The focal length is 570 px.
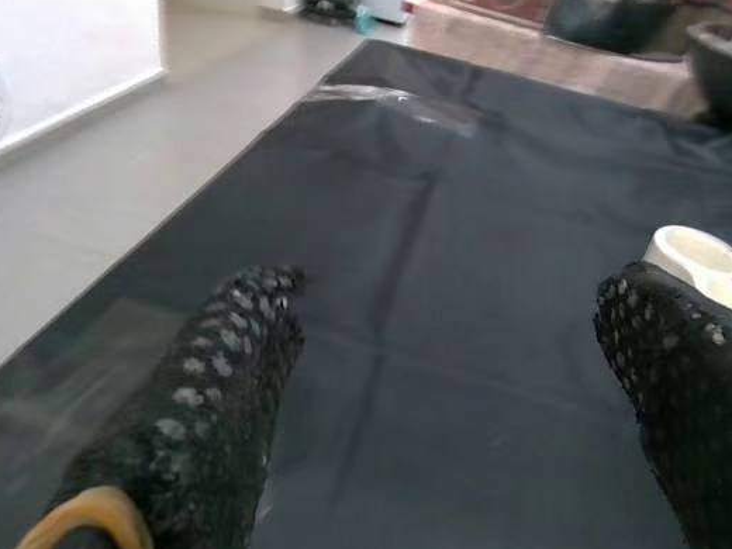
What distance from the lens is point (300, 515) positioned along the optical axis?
0.203m

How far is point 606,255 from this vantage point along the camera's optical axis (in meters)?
0.386

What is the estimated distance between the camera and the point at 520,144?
0.517m

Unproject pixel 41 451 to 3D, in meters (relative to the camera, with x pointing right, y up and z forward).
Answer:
(-0.111, -0.060, 0.204)

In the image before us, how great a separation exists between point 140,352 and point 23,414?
0.047m

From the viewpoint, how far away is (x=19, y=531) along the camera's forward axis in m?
0.184

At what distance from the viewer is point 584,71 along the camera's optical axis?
0.945 metres

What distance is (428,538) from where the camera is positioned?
8.11 inches

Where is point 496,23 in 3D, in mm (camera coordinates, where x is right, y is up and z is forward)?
(229, 442, 965)

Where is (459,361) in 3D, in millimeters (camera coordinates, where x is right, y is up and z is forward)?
(46, -42, 279)

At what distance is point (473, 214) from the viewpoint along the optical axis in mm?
395

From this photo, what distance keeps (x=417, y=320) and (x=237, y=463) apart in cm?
23.2

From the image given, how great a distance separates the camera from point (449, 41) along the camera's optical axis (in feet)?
3.247

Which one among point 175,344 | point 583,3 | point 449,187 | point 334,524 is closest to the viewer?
point 175,344

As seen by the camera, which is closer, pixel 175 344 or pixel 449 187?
pixel 175 344

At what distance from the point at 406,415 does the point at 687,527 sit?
17.7 cm

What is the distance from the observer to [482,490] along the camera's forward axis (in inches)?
8.86

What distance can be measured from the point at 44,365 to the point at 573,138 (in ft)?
1.645

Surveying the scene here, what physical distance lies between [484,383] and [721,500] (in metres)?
0.206

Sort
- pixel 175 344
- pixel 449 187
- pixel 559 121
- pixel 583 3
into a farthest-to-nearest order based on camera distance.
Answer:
pixel 583 3
pixel 559 121
pixel 449 187
pixel 175 344

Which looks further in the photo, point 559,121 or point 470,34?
point 470,34

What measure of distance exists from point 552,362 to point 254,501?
0.794 feet

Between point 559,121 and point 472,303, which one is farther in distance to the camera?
point 559,121
